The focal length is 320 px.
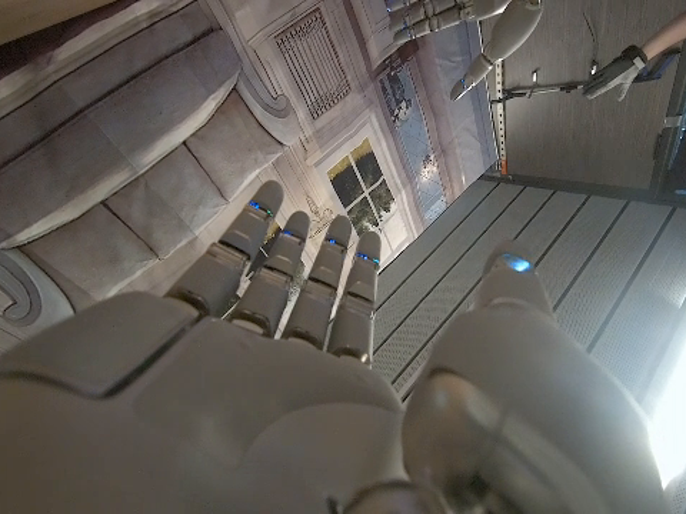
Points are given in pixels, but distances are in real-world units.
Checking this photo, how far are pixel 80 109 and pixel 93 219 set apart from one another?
180 millimetres

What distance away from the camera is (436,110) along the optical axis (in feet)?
3.384

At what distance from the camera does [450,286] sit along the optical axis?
1800 millimetres

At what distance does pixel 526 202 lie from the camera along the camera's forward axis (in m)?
1.997

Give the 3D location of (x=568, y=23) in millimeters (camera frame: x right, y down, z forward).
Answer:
(1143, -1092, 1608)

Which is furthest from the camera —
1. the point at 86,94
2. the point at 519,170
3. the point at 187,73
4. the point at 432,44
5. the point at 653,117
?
the point at 519,170

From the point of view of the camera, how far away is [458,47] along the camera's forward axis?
1.017 meters

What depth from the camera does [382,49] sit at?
877 millimetres

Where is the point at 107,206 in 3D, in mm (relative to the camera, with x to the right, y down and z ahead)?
(-453, -90, 632)

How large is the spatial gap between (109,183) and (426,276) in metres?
1.623

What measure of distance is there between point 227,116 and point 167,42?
0.150m

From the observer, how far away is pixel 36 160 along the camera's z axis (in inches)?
22.06

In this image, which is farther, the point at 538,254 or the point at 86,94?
the point at 538,254

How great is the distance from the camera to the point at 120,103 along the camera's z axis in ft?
1.939

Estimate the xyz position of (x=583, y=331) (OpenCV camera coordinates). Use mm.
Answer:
(1029, 296, 1314)

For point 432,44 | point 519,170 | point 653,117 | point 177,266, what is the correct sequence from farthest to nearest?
point 519,170 → point 653,117 → point 432,44 → point 177,266

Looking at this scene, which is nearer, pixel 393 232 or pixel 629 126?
pixel 393 232

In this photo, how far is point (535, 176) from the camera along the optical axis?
211.9 cm

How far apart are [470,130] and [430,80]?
0.858 ft

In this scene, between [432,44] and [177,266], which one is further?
[432,44]

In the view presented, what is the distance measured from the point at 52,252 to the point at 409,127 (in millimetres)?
911

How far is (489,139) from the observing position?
122.2 cm

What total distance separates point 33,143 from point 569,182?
2.425 m
